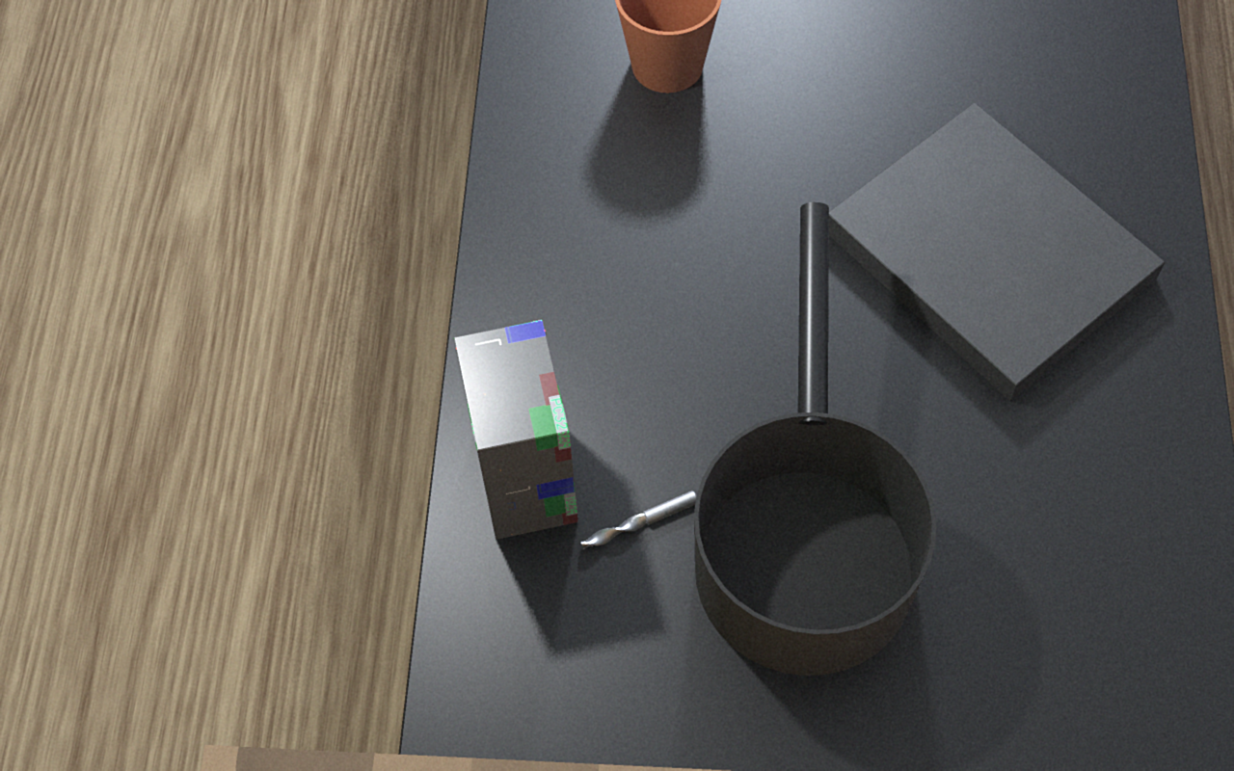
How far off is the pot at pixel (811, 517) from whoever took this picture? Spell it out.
one hundred thirty-one centimetres
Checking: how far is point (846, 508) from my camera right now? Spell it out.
one hundred thirty-one centimetres
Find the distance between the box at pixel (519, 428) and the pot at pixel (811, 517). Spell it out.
twenty-six centimetres
